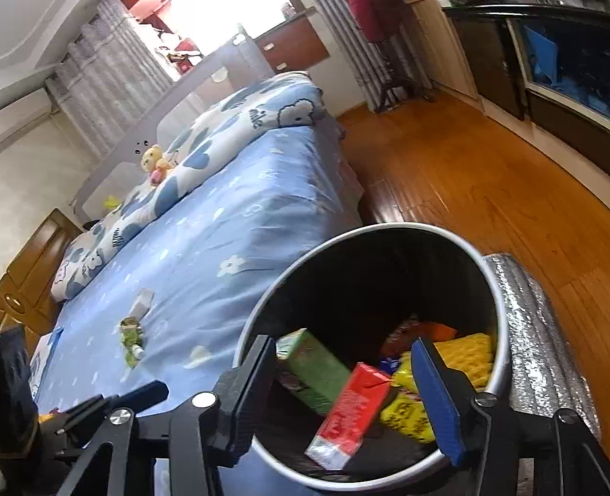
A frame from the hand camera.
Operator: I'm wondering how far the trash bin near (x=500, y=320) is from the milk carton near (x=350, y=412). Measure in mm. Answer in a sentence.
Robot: The estimated distance from the trash bin near (x=500, y=320) to the milk carton near (x=350, y=412) is 105 mm.
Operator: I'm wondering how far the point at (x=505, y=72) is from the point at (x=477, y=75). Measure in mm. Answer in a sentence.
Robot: The estimated distance from the point at (x=505, y=72) to the point at (x=477, y=75) is 258 mm.
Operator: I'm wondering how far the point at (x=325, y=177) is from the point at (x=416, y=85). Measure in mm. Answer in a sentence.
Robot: The estimated distance from the point at (x=325, y=177) to the point at (x=416, y=85) is 1462 mm.
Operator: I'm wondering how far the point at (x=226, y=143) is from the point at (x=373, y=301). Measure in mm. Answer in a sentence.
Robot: The estimated distance from the point at (x=226, y=143) to the point at (x=373, y=301) is 787 mm.
